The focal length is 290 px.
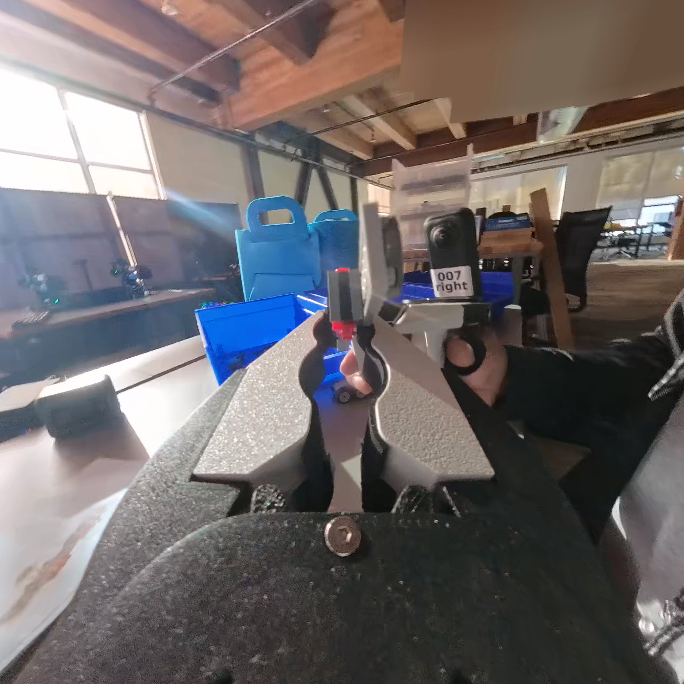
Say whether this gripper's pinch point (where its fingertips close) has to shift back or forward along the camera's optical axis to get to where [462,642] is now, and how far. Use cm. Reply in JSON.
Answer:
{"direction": "back", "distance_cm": 11.3}

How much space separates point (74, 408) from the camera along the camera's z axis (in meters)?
0.371

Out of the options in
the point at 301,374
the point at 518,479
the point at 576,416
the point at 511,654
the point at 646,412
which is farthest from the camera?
the point at 576,416

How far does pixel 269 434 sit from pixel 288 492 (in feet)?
0.052

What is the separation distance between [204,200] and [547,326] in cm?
473.7

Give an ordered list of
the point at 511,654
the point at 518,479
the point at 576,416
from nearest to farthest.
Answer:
the point at 511,654
the point at 518,479
the point at 576,416

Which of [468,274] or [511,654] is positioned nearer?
[511,654]

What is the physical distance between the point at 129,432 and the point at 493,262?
6.248 feet

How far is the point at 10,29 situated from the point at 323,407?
4.647 metres

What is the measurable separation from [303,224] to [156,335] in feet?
8.184

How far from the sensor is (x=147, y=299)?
211.0cm

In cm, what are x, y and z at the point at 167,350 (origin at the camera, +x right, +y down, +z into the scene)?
(-41.8, 2.0, 68.8)

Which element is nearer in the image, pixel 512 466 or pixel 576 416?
pixel 512 466

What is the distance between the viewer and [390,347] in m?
0.105

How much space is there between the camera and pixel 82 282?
3139mm

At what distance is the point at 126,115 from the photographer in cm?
351.1

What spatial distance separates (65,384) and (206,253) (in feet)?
14.863

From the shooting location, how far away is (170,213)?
388.3cm

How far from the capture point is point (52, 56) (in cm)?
282.2

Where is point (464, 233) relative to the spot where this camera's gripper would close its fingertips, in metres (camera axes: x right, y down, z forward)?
(0.110, -0.082, 0.107)

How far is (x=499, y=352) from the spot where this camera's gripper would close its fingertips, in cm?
18.4

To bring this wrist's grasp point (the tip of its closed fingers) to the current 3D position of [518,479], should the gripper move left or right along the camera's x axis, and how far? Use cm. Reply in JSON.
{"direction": "right", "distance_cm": 3.8}

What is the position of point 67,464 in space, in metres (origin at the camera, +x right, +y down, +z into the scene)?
(-0.308, 0.137, 0.322)

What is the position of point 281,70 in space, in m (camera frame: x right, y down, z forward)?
(-0.784, -3.531, 3.725)

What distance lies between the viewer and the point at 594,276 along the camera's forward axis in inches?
178.52

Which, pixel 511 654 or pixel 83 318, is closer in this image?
pixel 511 654

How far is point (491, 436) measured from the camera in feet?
0.237
